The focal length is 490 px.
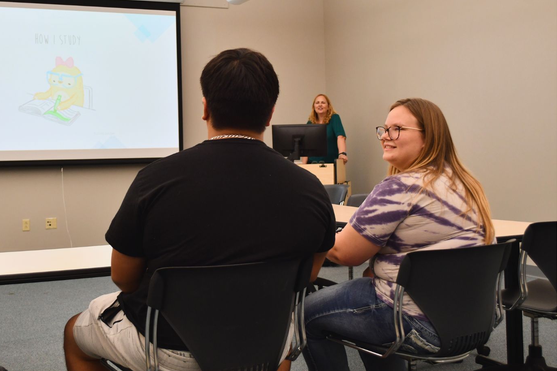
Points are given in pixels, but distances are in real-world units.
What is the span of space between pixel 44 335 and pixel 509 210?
331 cm

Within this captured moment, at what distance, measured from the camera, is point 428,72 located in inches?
177

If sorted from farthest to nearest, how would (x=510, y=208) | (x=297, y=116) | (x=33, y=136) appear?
(x=297, y=116)
(x=33, y=136)
(x=510, y=208)

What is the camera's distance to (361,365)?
2344 mm

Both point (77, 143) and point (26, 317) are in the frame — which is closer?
point (26, 317)

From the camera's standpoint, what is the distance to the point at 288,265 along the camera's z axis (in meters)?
1.13

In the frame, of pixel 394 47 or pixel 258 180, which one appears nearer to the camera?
pixel 258 180

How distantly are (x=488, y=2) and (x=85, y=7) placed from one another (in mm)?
3784

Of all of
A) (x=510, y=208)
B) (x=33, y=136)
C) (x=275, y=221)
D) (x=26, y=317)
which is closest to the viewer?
(x=275, y=221)

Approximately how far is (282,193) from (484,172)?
3297mm

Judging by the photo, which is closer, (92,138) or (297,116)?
(92,138)

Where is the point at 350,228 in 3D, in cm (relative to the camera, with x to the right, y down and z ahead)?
(22, 13, 147)

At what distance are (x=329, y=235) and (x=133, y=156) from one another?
4333 millimetres

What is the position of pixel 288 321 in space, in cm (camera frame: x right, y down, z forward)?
(3, 34, 122)

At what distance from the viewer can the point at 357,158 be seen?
5.76 meters

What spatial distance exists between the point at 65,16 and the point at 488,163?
13.8 ft

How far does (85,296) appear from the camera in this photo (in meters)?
3.59

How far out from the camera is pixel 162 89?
5293mm

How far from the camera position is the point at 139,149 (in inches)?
206

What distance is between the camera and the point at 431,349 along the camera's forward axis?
1.39 meters

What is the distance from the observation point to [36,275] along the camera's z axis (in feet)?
4.69

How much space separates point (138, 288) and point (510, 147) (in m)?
3.32

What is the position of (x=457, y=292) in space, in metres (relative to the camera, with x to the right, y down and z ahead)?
(0.50, 0.30, 1.36)
